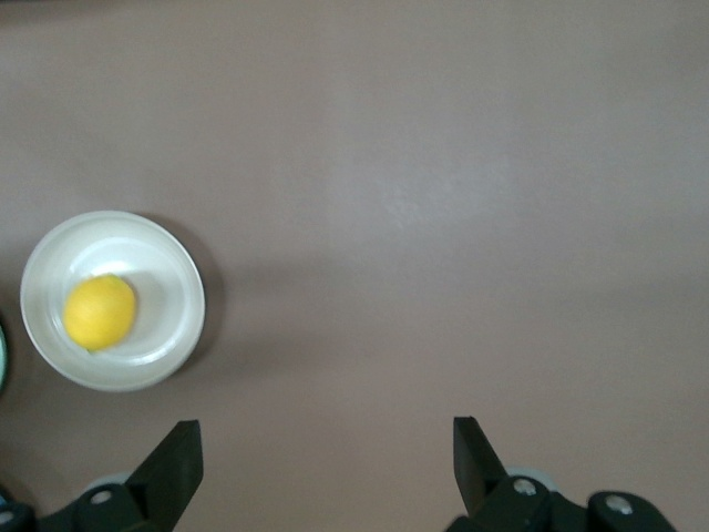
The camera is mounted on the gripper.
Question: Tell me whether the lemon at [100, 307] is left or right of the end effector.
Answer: left

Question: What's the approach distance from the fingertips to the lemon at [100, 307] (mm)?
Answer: 276

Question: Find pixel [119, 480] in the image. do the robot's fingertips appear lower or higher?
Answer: higher

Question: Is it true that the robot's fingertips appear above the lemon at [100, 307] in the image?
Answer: no

